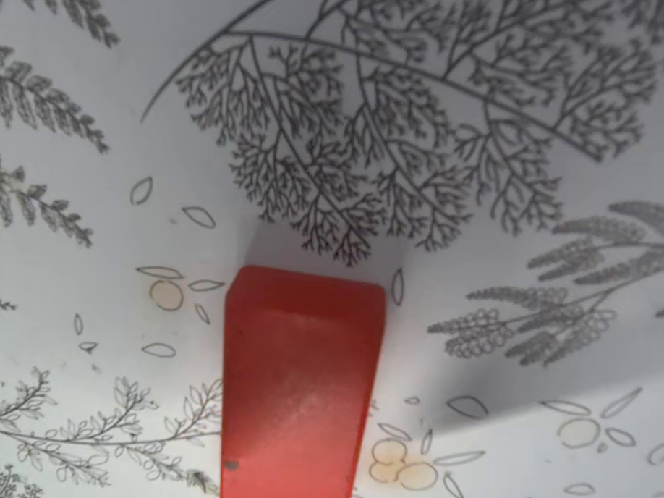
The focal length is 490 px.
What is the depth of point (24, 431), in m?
0.136
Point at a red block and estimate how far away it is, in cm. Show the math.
Position in the image: (303, 323)
Edge pixels: (223, 398), (364, 421)
Apparent size = √((364 - 223)² + (421 - 398)²) = 143 px
Physical size ≈ 2.8 cm
Depth = focal length · physical size / apparent size = 490 · 2.8 / 143 = 9.6 cm
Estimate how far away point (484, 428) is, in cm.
11.3
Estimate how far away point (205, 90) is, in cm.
9.0
